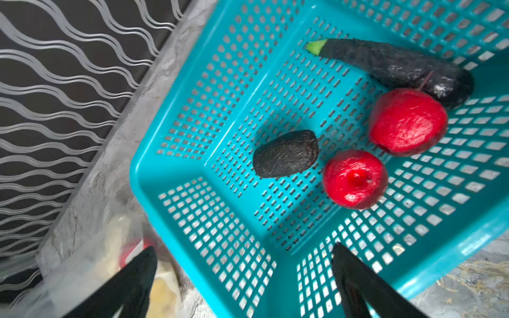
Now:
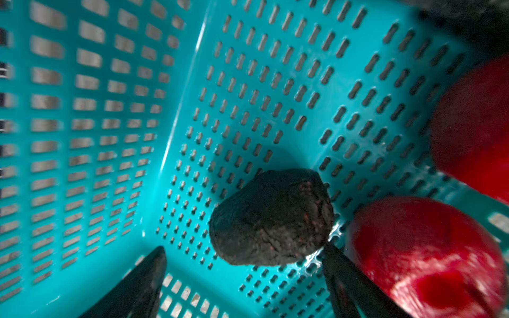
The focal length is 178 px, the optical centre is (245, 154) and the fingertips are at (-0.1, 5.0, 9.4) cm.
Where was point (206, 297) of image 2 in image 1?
[233, 212]
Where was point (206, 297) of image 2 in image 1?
[232, 211]
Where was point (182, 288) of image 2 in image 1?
[220, 201]
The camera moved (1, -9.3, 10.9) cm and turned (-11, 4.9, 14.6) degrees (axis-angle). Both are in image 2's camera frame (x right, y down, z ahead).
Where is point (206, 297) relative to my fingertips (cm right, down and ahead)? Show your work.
Match in image 1: (233, 212)
Lens distortion: small
Without the rotation = (233, 212) rotated by (11, -4.9, -14.6) degrees = (229, 180)
Parallax in y = 180 - 297 = -117 px
Pixels from centre = 180 - 154 = 26 px
Depth = (focal length · move down - pixels from centre · move ahead) / parallax = (178 · (-9.3) - 26 · 10.9) / (-117) = (-1655.4 - 283.4) / (-117) = -1938.8 / (-117) = 16.6 cm
Right of the camera ≈ -3.6 cm
Down from the camera ≈ 12.6 cm
Offset = (right, down, depth) - fingertips = (-3.6, 12.6, 16.6) - (-0.1, 5.0, 9.4) = (-3.5, 7.6, 7.2) cm
Between the fingers? no
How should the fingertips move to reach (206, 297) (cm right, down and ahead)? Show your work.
Match in image 1: (232, 211)
Lens distortion: small
Without the rotation = (232, 211) rotated by (11, -4.9, -14.6) degrees = (228, 179)
Parallax in y = 179 - 297 = -118 px
Pixels from centre = 179 - 154 = 25 px
Depth = (focal length · move down - pixels from centre · move ahead) / parallax = (178 · (-9.3) - 25 · 10.9) / (-118) = (-1655.4 - 272.5) / (-118) = -1927.9 / (-118) = 16.3 cm
Right of the camera ≈ -3.6 cm
Down from the camera ≈ 12.3 cm
Offset = (right, down, depth) - fingertips = (-3.6, 12.3, 16.3) - (-0.1, 5.0, 9.4) = (-3.5, 7.3, 6.9) cm
Between the fingers? no
